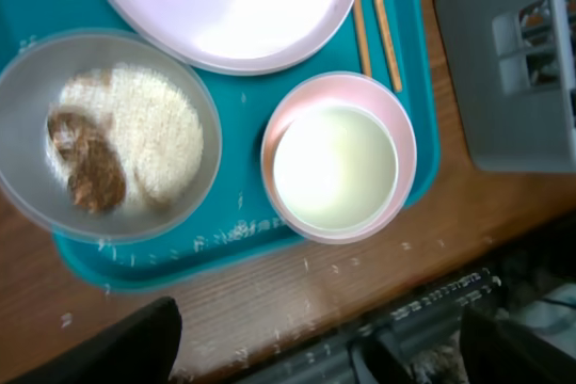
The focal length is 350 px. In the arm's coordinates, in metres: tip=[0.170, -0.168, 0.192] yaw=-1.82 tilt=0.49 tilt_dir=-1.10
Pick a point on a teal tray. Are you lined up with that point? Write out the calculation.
Teal tray: pixel (234, 229)
Going straight down, the gripper lands at: (230, 203)
Error right in the image ≈ 0.003 m
Error up in the image ≈ -0.021 m
Image right, in the arm's axes = (cos(yaw), sin(yaw)) = (cos(-1.82), sin(-1.82)) = (-0.247, -0.969)
Image up, in the arm's axes = (-sin(yaw), cos(yaw)) = (0.969, -0.247)
Move = error right × image right + error up × image up = 0.003 × (-0.247, -0.969) + (-0.021) × (0.969, -0.247) = (-0.021, 0.002) m
Target = tip + move = (0.170, -0.168) + (-0.021, 0.002) = (0.149, -0.166) m
Length of the move = √((-0.021)² + 0.002²) = 0.021 m
Lined up (within 0.02 m)? 0.021 ≥ 0.02, so no
